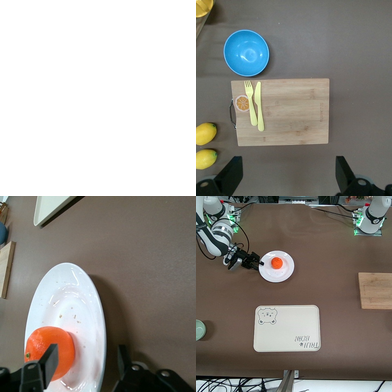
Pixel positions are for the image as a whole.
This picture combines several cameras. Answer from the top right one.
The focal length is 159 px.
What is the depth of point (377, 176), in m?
0.629
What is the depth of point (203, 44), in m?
0.513
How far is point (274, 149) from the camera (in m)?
0.591
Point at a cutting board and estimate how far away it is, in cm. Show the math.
Position in the image: (290, 118)
Endpoints: (235, 113), (328, 110)
Apparent size = sqrt((328 - 235)**2 + (113 - 110)**2) = 93 px
Actual size ~ 32.6 cm
Distance from the camera = focal length * actual size / apparent size = 159 * 32.6 / 93 = 55.7 cm
